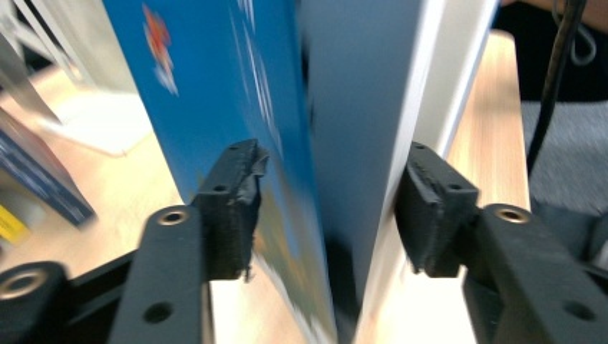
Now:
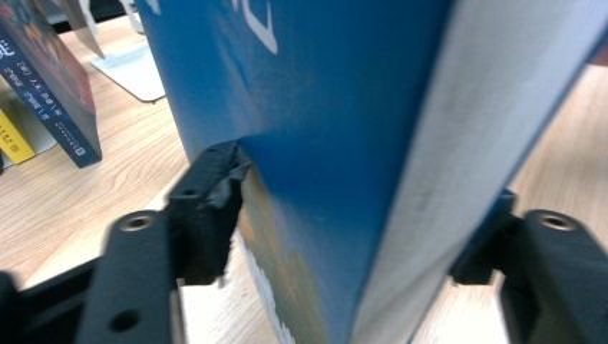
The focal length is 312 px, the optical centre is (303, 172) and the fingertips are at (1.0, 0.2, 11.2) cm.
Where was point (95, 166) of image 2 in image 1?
[92, 224]
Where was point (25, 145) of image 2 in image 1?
[17, 222]
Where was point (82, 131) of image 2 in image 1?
[71, 192]
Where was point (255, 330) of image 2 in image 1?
[273, 326]
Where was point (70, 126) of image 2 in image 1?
[62, 191]
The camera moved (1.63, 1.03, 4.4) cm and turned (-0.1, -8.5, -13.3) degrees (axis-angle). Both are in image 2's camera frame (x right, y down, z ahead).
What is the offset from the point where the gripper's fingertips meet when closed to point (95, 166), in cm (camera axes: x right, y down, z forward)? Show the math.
In image 1: (92, 224)
Lens distortion: small
Corrected for the turn = (92, 224) rotated by (0.1, 8.5, 13.3) degrees = (148, 178)
Shift in x = 148 − 95 = 53 px
Pixels from centre = 148 − 303 = -155 px
Depth = (focal length × move right − pixels from centre × move ahead) ÷ shift = (312 × 1.63 − (-155) × 4.4) ÷ 53 = (508.56 − (-682)) ÷ 53 = 1190.56 ÷ 53 = 22.5 cm
Right of the camera ≈ -15.2 cm
Down from the camera ≈ -0.4 cm
Offset = (right, down, depth) − fingertips = (-15.2, -0.4, 22.5) − (1.0, 0.2, 11.2) = (-16.2, -0.6, 11.3) cm
Between the fingers? no
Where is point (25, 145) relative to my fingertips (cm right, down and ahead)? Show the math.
In image 1: (17, 222)
Lens distortion: small
Corrected for the turn = (17, 222) rotated by (0.1, 8.5, 13.3) degrees = (89, 161)
Shift in x = 89 − 25 = 64 px
Pixels from centre = 89 − 303 = -214 px
Depth = (focal length × move right − pixels from centre × move ahead) ÷ shift = (312 × 1.63 − (-214) × 4.4) ÷ 64 = (508.56 − (-941.6)) ÷ 64 = 1450.16 ÷ 64 = 22.7 cm
Right of the camera ≈ -20.5 cm
Down from the camera ≈ -2.0 cm
Offset = (right, down, depth) − fingertips = (-20.5, -2.0, 22.7) − (1.0, 0.2, 11.2) = (-21.5, -2.2, 11.5) cm
Between the fingers? no
